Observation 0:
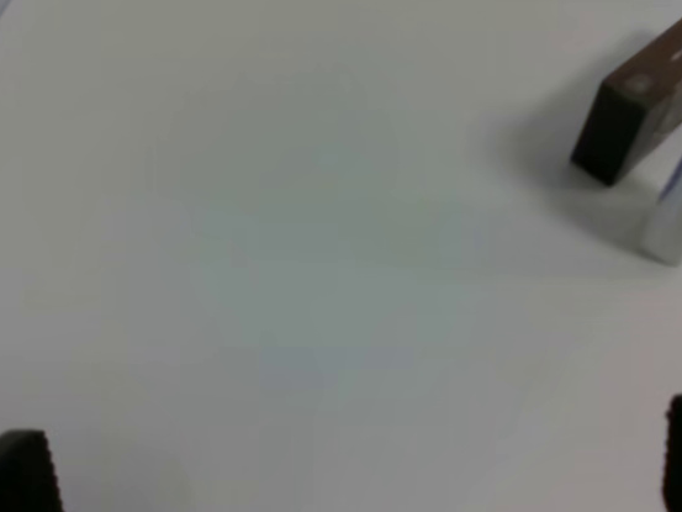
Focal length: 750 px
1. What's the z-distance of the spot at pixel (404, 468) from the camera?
36.9cm
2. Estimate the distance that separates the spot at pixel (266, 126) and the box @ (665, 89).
24.5cm
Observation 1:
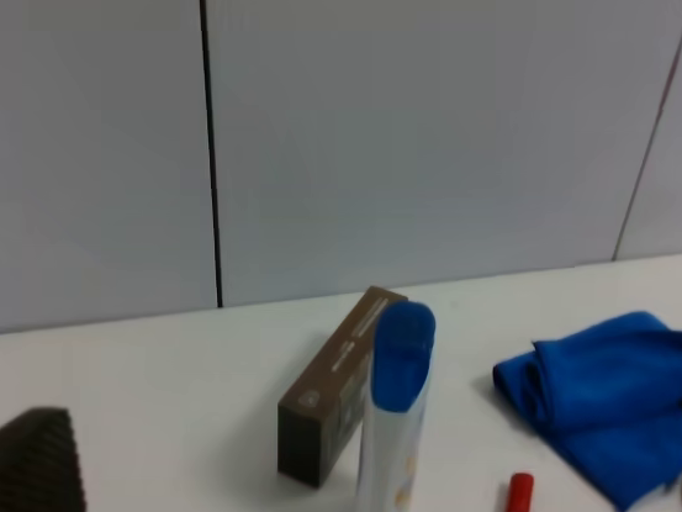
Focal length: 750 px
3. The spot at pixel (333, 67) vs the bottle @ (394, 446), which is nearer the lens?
The bottle @ (394, 446)
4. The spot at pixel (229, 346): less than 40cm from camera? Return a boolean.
False
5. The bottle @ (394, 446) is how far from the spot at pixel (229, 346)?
25.0cm
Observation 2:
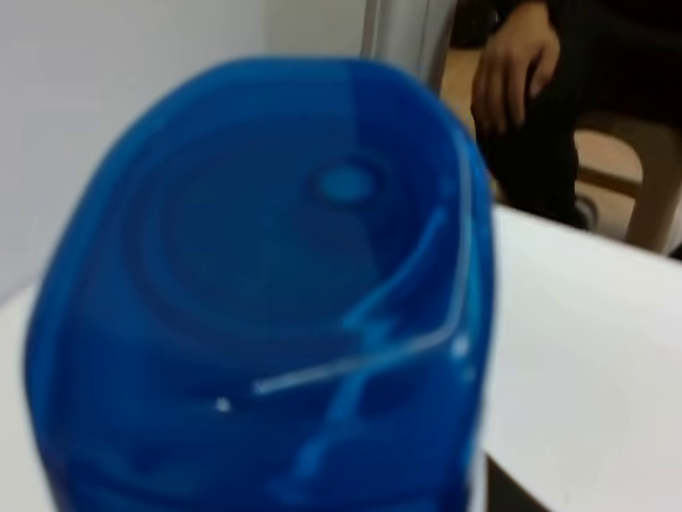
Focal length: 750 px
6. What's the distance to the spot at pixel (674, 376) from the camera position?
37.4cm
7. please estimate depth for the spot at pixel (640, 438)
33.9cm
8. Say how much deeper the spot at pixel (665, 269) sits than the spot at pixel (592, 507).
13.8cm
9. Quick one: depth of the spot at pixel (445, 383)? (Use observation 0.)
39.7cm
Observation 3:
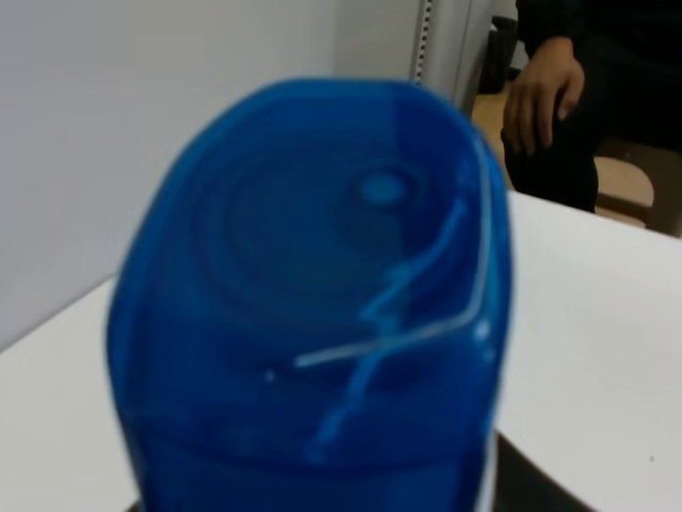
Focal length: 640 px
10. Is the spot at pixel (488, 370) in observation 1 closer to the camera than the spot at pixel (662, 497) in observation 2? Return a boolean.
False
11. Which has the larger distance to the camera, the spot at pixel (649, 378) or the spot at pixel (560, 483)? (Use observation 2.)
The spot at pixel (649, 378)
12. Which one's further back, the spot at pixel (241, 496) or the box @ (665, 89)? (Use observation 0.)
The box @ (665, 89)
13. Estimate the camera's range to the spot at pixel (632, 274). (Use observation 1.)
76.9cm
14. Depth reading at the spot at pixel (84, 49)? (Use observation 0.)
53.1cm
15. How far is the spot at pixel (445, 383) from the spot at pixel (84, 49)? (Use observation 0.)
34.5cm
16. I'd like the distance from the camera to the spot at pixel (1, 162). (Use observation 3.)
28.6cm
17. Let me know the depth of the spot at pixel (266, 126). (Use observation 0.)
49.7cm
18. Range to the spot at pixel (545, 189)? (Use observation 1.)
69.9cm
